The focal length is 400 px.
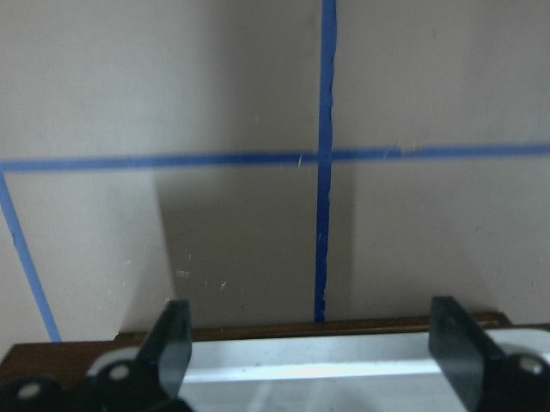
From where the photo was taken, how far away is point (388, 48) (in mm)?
255

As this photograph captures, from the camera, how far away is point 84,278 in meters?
0.33

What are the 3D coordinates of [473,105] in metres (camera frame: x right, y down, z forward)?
(0.135, -0.070, 0.272)

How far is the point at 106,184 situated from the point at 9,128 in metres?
0.07

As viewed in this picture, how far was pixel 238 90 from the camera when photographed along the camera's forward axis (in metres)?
0.26

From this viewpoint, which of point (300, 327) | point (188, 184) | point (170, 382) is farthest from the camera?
point (300, 327)

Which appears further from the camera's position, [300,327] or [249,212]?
[300,327]

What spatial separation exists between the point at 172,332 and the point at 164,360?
11 millimetres

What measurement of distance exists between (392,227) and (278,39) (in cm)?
16.4

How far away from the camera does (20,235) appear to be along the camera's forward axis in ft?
1.01

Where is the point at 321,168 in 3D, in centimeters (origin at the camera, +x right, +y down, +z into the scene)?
(3.2, -2.8, 29.0)

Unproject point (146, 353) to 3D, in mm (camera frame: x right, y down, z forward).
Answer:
(-35, 39, 105)

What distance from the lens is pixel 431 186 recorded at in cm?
29.8

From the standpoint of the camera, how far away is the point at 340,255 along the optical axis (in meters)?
0.32

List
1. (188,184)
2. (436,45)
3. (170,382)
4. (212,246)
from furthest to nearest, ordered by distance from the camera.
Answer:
(212,246) → (188,184) → (436,45) → (170,382)

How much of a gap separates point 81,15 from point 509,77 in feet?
0.91

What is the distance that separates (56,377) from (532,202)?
36.4 cm

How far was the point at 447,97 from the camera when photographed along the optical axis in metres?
0.27

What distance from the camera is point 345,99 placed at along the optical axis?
10.56 inches

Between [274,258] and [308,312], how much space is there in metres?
0.06

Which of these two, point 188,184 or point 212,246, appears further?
point 212,246

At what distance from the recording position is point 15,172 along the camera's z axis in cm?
28.5

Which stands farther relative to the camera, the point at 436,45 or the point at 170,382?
the point at 436,45
